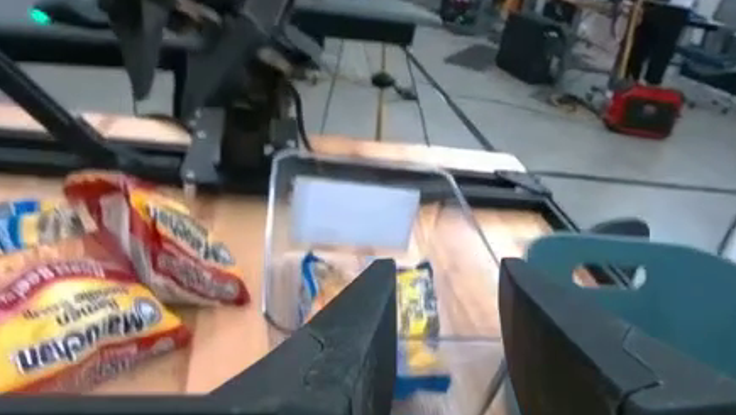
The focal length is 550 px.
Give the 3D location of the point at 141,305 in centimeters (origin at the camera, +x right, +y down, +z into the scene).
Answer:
(-14.8, 6.4, 37.2)

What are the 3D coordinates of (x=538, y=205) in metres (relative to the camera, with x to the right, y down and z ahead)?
(0.213, -0.002, 0.667)

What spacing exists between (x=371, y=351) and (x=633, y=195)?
3029mm

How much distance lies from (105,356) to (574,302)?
1.099 feet

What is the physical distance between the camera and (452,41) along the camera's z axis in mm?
4911

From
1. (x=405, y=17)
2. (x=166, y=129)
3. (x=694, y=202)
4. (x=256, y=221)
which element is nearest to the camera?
(x=256, y=221)

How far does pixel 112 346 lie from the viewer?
34.9 cm

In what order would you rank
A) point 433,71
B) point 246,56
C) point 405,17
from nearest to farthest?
point 246,56
point 405,17
point 433,71

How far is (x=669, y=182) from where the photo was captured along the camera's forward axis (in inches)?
117.97

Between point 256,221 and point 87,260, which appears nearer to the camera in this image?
point 87,260

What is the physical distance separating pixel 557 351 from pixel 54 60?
0.941 meters

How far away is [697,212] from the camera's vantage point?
2.717m

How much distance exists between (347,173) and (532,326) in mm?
414

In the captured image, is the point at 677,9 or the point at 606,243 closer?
the point at 606,243

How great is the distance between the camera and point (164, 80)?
89.7cm

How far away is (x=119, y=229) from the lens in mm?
403

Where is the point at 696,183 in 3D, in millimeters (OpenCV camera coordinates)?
(1926, -138, 3060)

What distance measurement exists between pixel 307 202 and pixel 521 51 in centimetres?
412.5

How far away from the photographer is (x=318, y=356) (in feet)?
0.220

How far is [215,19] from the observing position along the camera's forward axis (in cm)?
37.2

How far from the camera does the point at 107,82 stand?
839mm

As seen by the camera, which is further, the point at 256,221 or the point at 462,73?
the point at 462,73

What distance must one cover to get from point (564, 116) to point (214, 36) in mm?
3703
